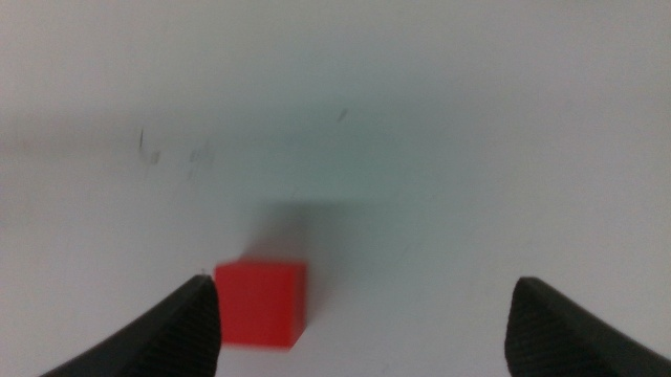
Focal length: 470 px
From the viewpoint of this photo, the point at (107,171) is 36.3 centimeters away.
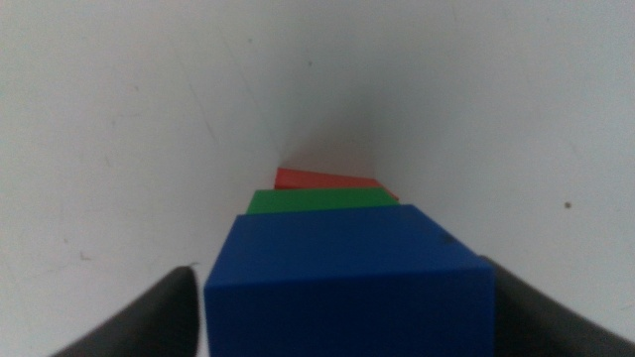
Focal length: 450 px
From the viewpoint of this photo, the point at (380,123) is 22.4 centimeters away.
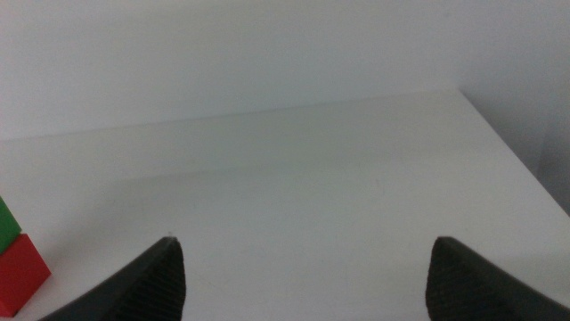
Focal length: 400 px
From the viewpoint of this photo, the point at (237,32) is 56.6 centimeters away.
